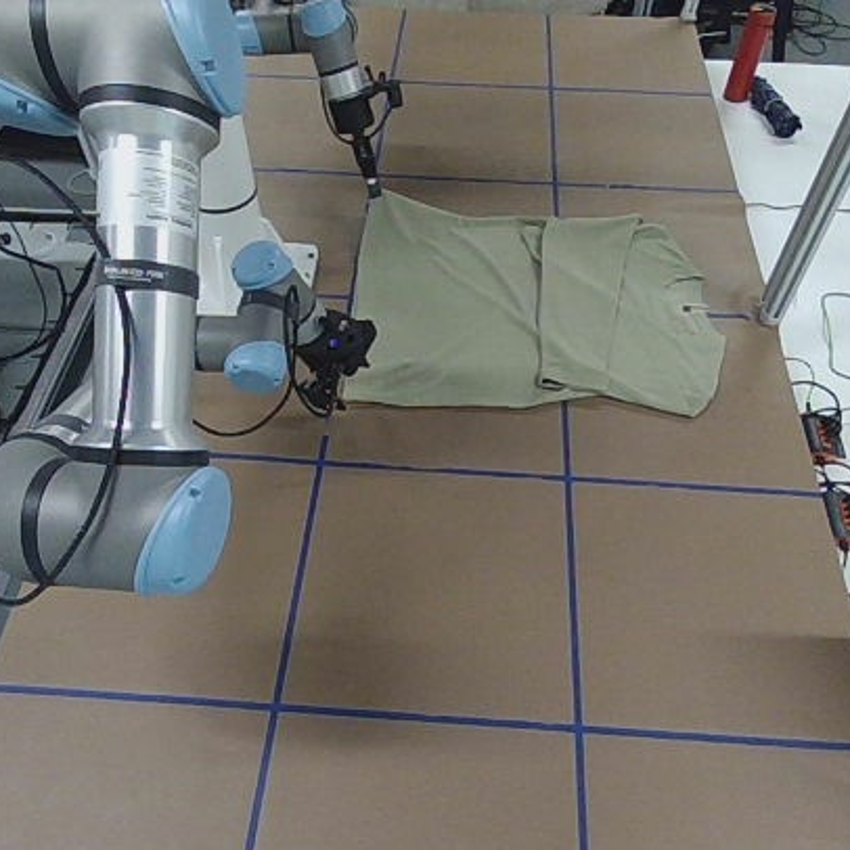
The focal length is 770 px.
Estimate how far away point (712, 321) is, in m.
1.442
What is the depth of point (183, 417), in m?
0.677
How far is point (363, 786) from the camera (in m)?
0.962
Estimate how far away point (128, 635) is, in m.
1.080
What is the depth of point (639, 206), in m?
1.649
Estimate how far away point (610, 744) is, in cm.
99.3
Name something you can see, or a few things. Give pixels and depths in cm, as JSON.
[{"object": "red water bottle", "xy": [748, 57], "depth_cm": 199.1}, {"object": "dark blue folded umbrella", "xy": [767, 103], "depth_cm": 201.8}]
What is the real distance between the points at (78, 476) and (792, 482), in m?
1.048
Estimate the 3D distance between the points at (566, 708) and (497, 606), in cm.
17.0
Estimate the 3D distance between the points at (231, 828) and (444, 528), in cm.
50.3
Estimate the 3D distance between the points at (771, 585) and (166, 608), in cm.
87.3
